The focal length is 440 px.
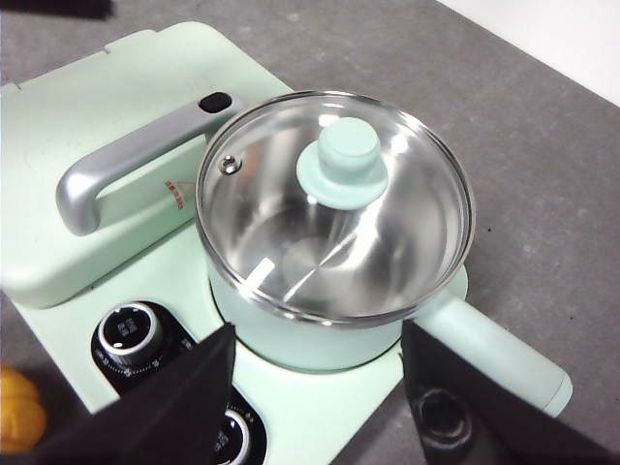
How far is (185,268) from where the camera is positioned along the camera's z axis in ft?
1.012

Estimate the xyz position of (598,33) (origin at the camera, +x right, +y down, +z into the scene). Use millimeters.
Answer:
(341, -241, 530)

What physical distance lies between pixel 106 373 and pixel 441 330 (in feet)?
0.655

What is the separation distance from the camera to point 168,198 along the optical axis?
0.301 metres

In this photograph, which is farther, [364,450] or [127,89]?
[127,89]

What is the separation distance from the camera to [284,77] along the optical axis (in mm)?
517

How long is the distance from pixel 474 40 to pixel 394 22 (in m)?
0.112

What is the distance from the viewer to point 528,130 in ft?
1.684

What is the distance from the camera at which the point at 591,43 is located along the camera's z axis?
543 mm

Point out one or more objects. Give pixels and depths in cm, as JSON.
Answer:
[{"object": "lid", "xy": [334, 194], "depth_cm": 22.1}]

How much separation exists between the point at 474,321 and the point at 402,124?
0.125 m

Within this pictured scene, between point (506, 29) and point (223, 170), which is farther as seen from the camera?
point (506, 29)

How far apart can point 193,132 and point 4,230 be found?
131 millimetres

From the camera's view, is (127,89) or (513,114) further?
(513,114)

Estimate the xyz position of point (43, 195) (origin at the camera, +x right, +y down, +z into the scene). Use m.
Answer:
(-0.180, -0.024, 0.289)

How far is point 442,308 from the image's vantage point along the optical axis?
9.61 inches

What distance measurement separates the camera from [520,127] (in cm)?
51.4

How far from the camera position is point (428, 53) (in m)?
0.574
